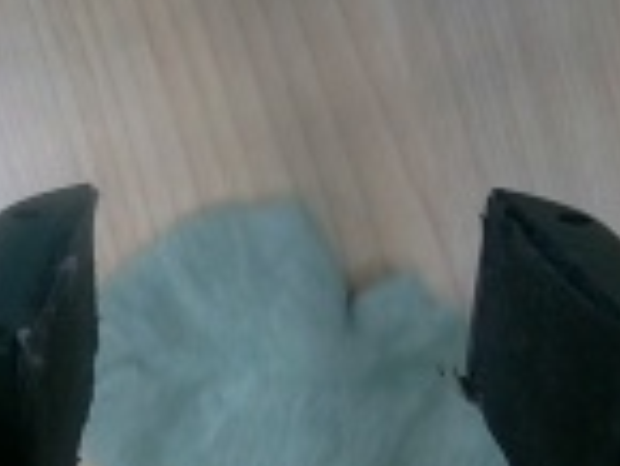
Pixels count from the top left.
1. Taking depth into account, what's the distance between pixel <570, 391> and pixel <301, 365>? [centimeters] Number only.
13.8
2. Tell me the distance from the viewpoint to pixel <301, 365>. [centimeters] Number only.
22.0
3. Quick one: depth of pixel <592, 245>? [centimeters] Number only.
9.1
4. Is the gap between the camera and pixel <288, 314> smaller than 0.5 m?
Yes
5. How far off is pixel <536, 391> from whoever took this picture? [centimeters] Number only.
9.1
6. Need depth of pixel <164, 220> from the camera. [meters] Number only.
0.213
